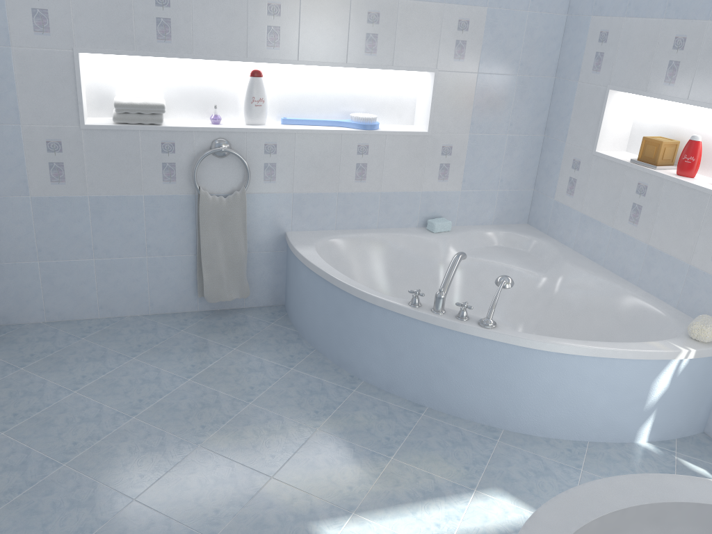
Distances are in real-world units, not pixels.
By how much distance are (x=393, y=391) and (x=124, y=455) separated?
1.16 meters

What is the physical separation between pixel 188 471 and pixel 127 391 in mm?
603

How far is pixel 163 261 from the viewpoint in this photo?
323cm

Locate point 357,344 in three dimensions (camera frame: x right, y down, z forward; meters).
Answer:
(0.01, 0.36, 2.84)

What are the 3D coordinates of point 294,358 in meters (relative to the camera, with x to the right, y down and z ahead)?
(-0.30, 0.45, 3.02)

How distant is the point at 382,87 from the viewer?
3.44 meters

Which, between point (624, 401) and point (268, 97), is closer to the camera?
point (624, 401)

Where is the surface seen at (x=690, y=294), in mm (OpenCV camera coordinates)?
(1484, 122, 2738)

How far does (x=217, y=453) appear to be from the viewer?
2.34 metres

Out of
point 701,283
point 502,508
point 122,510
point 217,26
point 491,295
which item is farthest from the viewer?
point 491,295

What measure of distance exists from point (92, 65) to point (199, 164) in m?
0.67

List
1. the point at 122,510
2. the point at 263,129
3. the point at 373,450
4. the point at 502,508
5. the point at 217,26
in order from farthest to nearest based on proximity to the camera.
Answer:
1. the point at 263,129
2. the point at 217,26
3. the point at 373,450
4. the point at 502,508
5. the point at 122,510

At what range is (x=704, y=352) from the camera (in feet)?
8.10

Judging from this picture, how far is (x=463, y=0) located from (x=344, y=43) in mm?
678

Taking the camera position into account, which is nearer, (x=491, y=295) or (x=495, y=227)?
(x=491, y=295)

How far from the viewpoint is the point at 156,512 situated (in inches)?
80.4

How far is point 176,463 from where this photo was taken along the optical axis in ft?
7.44

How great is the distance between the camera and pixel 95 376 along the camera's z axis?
2744mm

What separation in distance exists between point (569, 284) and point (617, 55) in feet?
3.83

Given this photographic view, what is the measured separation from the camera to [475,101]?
3.45 meters

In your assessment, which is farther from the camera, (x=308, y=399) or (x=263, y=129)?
(x=263, y=129)

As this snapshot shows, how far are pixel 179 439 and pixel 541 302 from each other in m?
1.96

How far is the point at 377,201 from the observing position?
3492 millimetres
